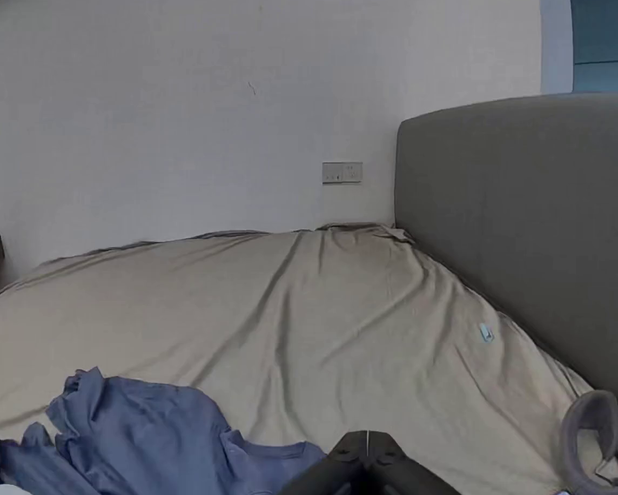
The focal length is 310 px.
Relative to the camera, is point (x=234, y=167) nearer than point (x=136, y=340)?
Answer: nope
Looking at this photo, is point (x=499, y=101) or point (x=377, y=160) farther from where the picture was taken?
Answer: point (x=377, y=160)
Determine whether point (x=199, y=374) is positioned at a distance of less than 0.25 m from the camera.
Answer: nope
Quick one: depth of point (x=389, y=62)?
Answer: approx. 1.23 m
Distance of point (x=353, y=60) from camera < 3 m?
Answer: yep
